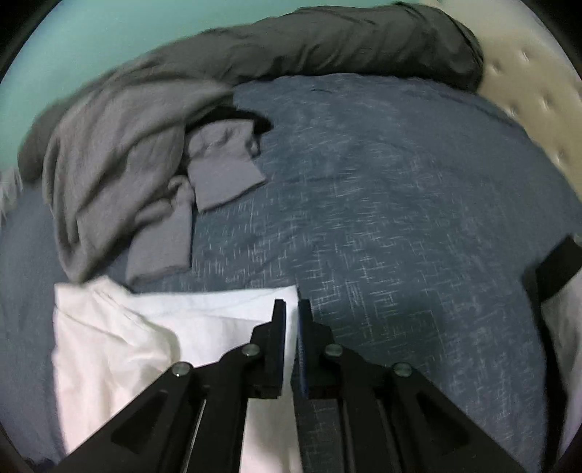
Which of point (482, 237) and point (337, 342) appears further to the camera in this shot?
point (482, 237)

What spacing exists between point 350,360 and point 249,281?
0.374 feet

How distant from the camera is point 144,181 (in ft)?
0.623

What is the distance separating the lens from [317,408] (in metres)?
0.117

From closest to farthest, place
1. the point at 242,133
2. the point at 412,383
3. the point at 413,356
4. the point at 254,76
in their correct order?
the point at 412,383 → the point at 413,356 → the point at 242,133 → the point at 254,76

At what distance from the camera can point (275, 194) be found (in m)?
0.219

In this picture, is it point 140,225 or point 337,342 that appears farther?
point 140,225

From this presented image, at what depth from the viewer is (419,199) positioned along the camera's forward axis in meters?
0.199

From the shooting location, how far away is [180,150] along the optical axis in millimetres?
216

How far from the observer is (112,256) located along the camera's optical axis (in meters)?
0.190

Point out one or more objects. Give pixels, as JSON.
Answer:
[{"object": "dark grey duvet", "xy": [327, 47]}]

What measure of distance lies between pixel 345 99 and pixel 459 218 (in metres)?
0.303

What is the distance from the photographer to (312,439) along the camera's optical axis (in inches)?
4.13

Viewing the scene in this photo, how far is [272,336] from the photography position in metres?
0.092

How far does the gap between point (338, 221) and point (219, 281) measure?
11.4 cm

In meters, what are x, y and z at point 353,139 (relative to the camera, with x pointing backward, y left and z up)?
(-0.262, -0.081, 0.146)

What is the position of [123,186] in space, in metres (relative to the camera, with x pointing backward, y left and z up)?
(-0.181, 0.178, 0.068)

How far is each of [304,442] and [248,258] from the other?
0.481 ft
